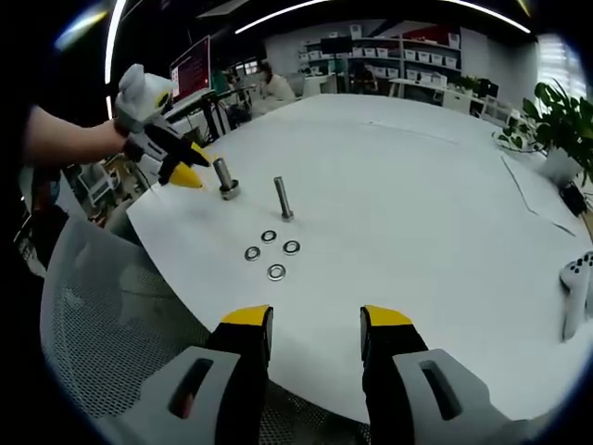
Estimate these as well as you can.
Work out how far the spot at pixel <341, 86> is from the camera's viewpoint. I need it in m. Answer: 3.493 m, roughly.
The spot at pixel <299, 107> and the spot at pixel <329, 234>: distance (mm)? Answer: Looks like 765 mm.
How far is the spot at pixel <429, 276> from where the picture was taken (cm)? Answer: Its depth is about 16.5 cm.
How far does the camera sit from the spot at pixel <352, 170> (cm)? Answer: Approximately 31.9 cm.
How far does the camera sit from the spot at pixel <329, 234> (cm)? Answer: The camera is 22.5 cm from the spot at pixel <329, 234>.
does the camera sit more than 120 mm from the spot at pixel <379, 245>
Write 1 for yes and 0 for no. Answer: 1
